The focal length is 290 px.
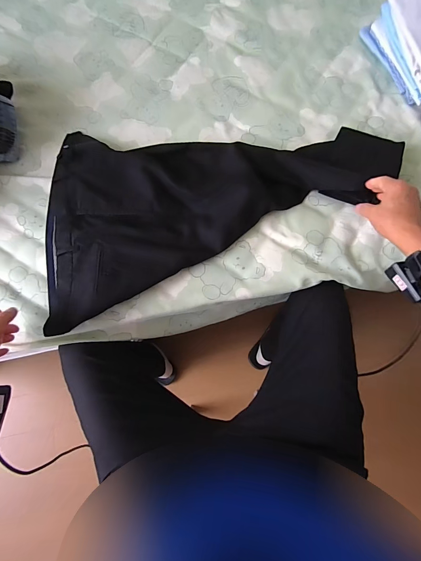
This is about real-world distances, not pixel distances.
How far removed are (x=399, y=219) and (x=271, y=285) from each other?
0.243 m

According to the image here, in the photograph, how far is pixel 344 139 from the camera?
0.664m

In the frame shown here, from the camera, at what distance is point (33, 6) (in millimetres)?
812

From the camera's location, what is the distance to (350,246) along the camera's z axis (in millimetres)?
607

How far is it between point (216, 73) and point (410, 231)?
0.608 metres

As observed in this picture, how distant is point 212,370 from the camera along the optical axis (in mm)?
1087

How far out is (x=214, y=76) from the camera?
0.740m

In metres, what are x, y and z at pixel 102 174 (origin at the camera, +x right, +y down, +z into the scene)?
(-0.225, -0.222, 0.614)

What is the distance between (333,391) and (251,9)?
976 mm

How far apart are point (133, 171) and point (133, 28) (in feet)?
1.610

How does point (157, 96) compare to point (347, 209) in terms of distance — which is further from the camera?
point (157, 96)

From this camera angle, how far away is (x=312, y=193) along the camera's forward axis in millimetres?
639

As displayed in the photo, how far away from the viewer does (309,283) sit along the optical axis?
1.949 ft

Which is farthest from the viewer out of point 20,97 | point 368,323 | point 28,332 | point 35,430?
point 35,430

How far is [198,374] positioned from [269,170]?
2.509ft

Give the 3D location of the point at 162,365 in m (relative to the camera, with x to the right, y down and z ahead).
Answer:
(-0.162, 0.289, 0.995)

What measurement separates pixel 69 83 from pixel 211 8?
17.18 inches

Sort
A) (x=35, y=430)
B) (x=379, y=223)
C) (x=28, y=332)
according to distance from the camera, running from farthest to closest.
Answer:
1. (x=35, y=430)
2. (x=28, y=332)
3. (x=379, y=223)

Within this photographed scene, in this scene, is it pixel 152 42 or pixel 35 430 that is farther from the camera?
pixel 35 430

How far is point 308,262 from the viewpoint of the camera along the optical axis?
0.600 metres

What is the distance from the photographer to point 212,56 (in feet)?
2.485

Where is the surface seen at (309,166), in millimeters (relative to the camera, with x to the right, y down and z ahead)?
(209, -240, 620)

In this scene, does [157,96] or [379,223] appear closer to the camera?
[379,223]
